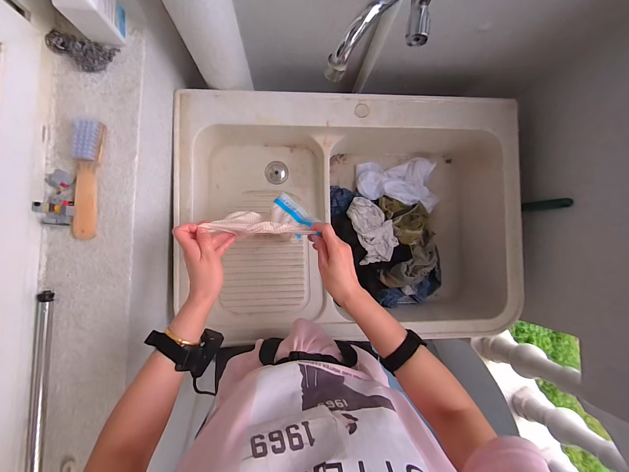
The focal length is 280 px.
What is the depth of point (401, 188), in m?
0.798
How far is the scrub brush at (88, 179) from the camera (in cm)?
47.9
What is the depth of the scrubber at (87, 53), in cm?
48.9
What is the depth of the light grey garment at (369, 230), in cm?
77.6
